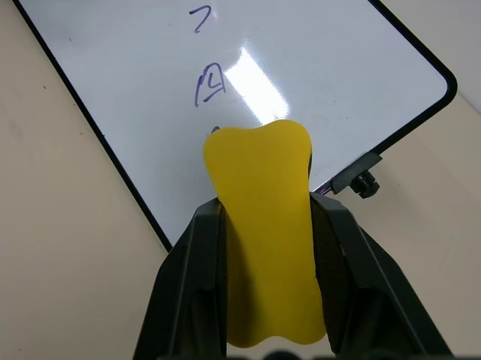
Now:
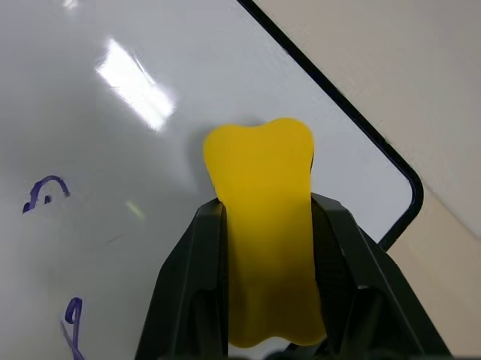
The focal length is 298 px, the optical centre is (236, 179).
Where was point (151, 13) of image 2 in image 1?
out of view
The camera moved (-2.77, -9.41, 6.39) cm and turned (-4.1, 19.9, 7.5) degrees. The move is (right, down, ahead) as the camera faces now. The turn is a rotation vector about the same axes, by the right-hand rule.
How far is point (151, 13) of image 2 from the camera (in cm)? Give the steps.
Match in image 1: out of view, so can't triangulate
Depth by eye ~ 11.9 cm
